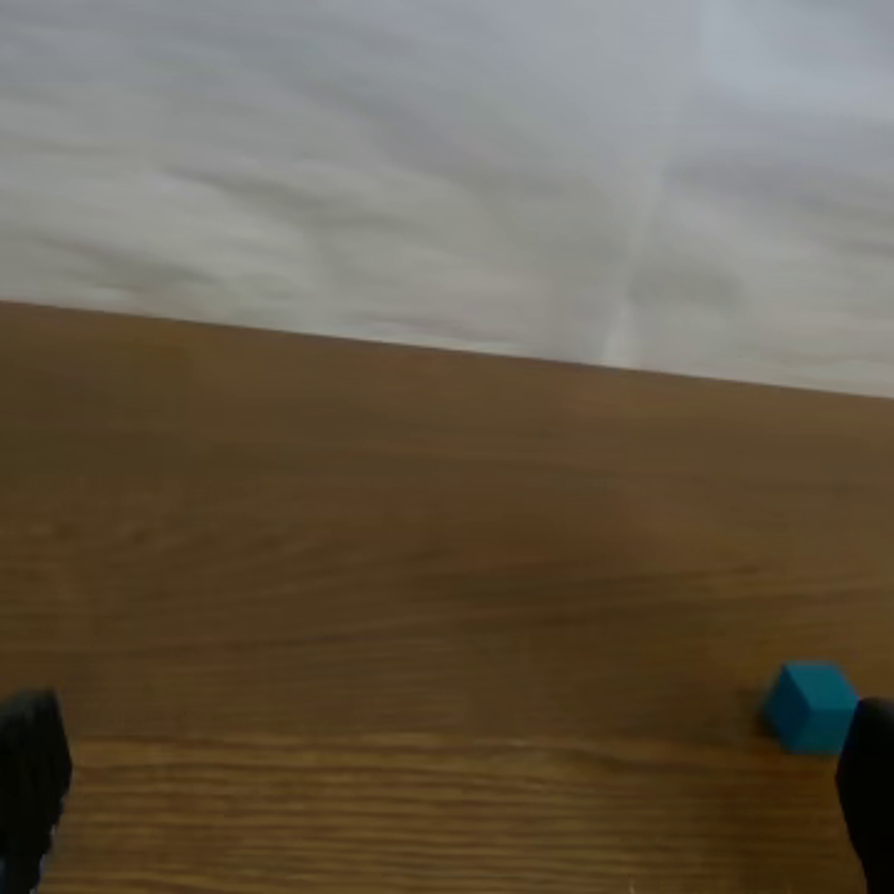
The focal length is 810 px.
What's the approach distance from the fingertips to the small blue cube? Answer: 186 mm
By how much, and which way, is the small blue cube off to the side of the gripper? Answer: right: 139 mm
